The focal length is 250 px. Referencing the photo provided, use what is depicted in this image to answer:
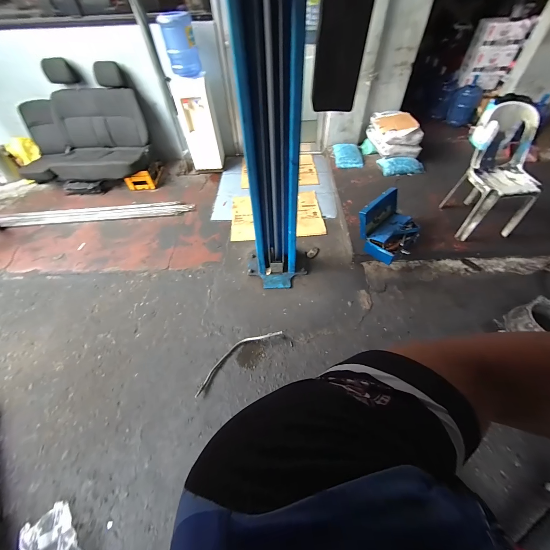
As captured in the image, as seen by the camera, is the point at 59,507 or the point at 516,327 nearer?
the point at 59,507

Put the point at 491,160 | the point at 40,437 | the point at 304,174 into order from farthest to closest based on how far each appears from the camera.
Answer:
the point at 304,174
the point at 491,160
the point at 40,437

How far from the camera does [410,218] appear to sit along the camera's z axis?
186.5cm

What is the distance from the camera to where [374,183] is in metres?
2.342

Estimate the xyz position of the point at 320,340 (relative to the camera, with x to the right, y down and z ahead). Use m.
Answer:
(0.285, 0.411, 1.568)

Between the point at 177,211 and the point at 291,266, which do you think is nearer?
the point at 291,266

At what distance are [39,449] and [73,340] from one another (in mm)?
572

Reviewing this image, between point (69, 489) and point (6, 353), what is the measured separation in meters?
0.957

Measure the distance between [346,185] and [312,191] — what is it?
34.1 centimetres

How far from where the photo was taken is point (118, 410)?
1.339m

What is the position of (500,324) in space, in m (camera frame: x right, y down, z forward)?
(1.438, 0.315, 1.601)

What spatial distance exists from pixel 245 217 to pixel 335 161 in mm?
1190

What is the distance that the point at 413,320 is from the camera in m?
1.646

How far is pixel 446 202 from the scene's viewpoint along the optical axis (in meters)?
2.188

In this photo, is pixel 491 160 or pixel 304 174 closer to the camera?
pixel 491 160

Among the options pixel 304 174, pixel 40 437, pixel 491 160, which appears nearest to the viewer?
pixel 40 437

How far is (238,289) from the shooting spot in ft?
5.953

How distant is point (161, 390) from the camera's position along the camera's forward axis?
1409mm

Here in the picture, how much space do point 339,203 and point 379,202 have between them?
581 millimetres

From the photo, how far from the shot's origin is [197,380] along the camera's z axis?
1445 mm

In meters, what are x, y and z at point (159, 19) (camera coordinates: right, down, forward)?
(-0.860, -1.910, 1.878)

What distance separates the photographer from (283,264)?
1.834 metres

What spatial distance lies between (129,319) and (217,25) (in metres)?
2.434
